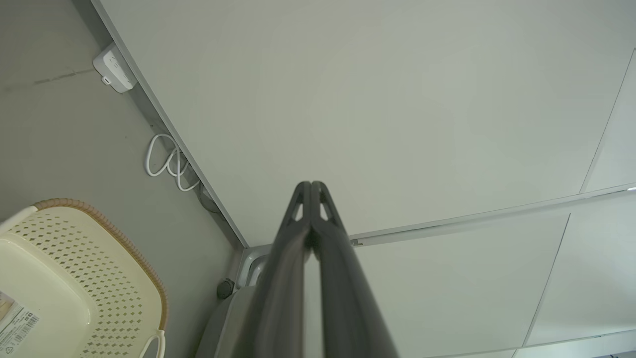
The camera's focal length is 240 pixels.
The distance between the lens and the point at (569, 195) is 76.6 cm.
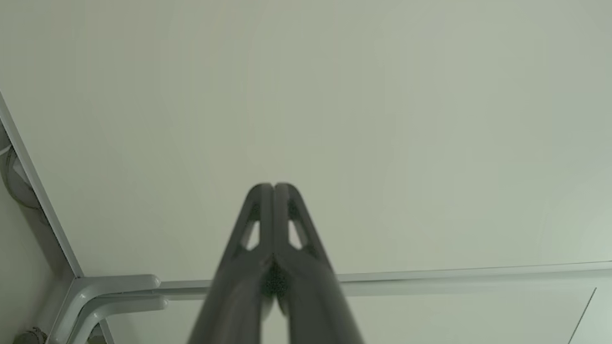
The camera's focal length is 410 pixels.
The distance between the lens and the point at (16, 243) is 74.8 cm.
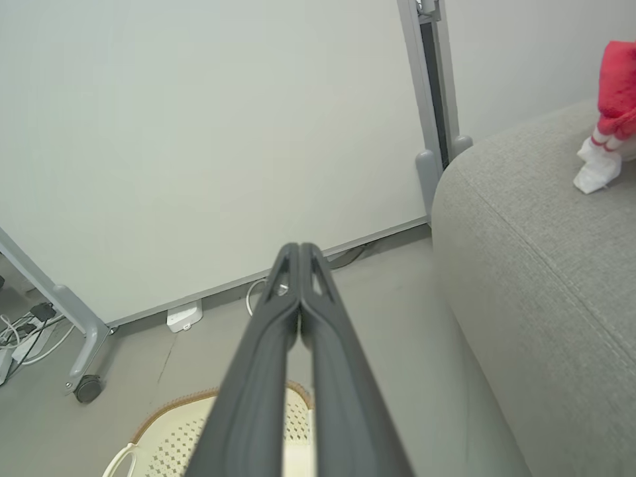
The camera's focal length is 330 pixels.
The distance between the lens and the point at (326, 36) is 55.3 cm.
